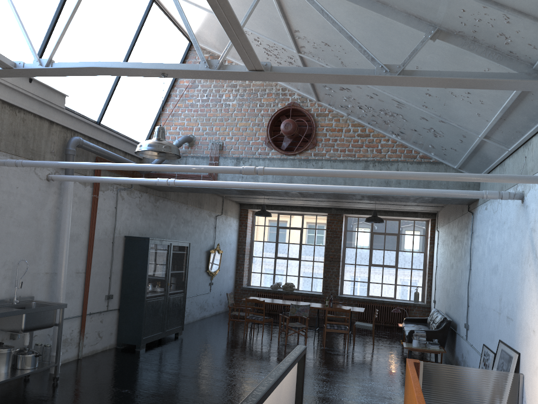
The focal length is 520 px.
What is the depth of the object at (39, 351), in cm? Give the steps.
Endpoints: (40, 343), (39, 361)
Physical span ≈ 27.4 cm
Span in the image = √((40 − 39)² + (361 − 343)²) = 18 px
Depth = focal length × physical span / span in the image = 520 × 27.4 / 18 = 791.6 cm
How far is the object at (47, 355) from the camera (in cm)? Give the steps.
Endpoints: (47, 343), (45, 363)
Physical span ≈ 28.7 cm
Span in the image = √((47 − 45)² + (363 − 343)²) = 20 px
Depth = focal length × physical span / span in the image = 520 × 28.7 / 20 = 746.2 cm
